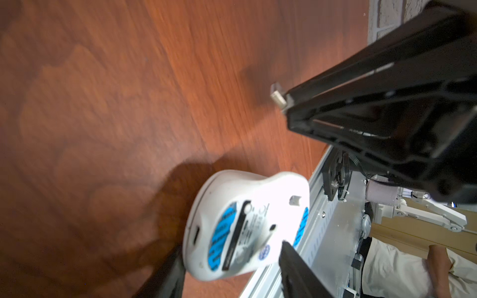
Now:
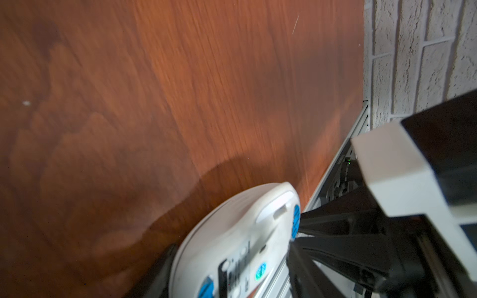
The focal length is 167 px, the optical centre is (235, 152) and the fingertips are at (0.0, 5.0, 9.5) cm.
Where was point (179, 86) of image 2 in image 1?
[175, 29]
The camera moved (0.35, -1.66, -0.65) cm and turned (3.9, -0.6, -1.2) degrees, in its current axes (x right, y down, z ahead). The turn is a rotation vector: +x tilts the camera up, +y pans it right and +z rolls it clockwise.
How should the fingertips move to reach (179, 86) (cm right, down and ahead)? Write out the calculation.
Match in image 1: (175, 29)
Lens distortion: small
With the camera's turn undone = (175, 29) rotated by (-3.9, 0.6, 1.2) degrees = (182, 45)
Shift in y = 45 - 86 = -41 px
Pixels from centre = 45 - 152 = -107 px
Depth = (focal length * move down - pixels from centre * move ahead) / shift = (167 * (-1.66) - (-107) * (-0.65)) / (-41) = (-277.22 - 69.55) / (-41) = -346.77 / (-41) = 8.5 cm
Right of the camera ≈ -2.8 cm
Down from the camera ≈ -3.1 cm
From the fingertips = (right, down, depth) - fingertips = (-2.8, -3.1, 8.5) - (0.0, 5.0, 9.5) = (-2.8, -8.1, -1.0) cm
Between the fingers? no
